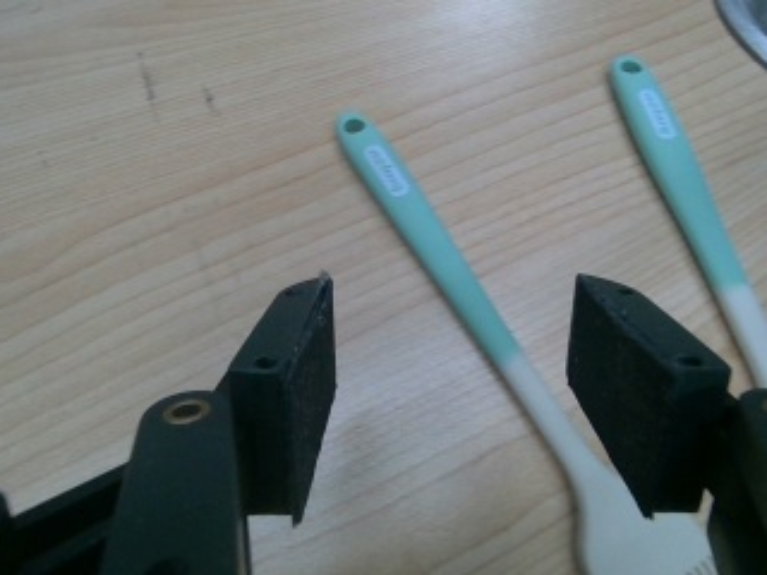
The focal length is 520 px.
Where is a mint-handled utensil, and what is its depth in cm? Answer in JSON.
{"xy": [653, 123], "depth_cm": 18.9}
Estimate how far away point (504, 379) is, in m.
0.154
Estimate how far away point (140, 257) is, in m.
0.173
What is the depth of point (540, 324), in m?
0.163
